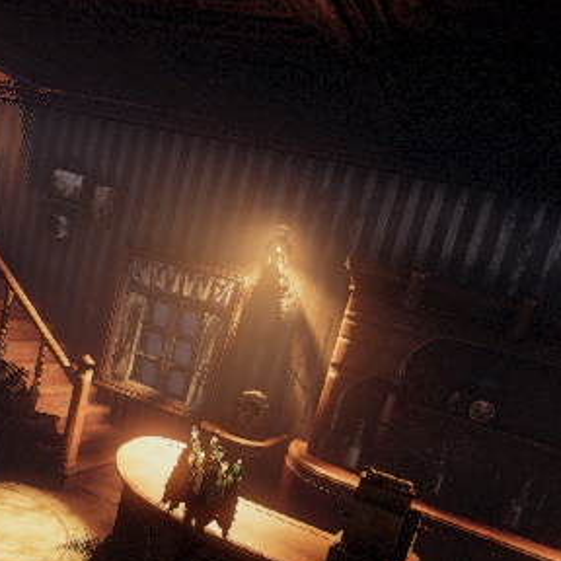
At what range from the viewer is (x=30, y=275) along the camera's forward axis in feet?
25.7

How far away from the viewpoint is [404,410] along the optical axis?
6.00 metres

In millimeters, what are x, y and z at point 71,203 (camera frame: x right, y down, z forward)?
(-2486, -838, 7641)

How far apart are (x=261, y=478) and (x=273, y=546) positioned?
2510mm

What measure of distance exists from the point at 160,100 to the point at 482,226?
11.3 feet

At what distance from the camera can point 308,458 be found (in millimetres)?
5768

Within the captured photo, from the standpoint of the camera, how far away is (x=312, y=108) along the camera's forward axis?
18.7ft

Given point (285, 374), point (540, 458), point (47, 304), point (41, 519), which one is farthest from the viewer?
point (47, 304)

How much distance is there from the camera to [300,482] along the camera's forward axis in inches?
219

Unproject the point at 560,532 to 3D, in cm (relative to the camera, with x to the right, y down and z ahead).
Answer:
(241, 218, 513)

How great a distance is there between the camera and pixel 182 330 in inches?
535

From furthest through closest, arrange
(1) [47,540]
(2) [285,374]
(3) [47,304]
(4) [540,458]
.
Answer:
(3) [47,304]
(2) [285,374]
(4) [540,458]
(1) [47,540]

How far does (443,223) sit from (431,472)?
2321mm

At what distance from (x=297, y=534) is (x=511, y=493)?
8.88 ft

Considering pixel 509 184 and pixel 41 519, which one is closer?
pixel 41 519

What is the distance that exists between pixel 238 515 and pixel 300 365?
8.91ft

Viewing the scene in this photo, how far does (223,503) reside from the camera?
3872mm

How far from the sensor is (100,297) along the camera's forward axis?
743 centimetres

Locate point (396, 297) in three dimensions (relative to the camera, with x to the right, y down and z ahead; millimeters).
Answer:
(1042, 198, 5796)

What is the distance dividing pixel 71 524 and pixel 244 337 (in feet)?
8.70

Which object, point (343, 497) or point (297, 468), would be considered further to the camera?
point (297, 468)

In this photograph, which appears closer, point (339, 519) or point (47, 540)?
point (47, 540)

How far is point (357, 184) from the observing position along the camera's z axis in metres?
6.47
